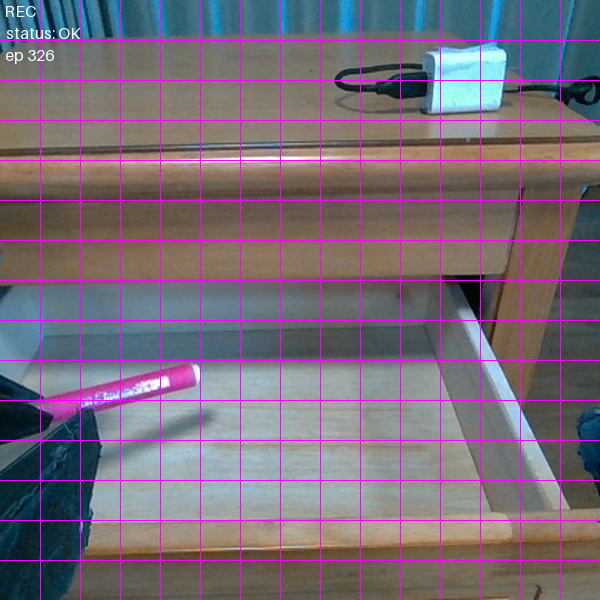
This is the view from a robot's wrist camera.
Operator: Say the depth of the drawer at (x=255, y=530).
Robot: 23 centimetres
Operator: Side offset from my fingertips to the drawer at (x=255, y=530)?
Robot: 2 centimetres to the left
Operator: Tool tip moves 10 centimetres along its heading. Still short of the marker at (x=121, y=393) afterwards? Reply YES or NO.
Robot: YES
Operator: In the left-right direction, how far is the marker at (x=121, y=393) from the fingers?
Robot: 11 centimetres to the left
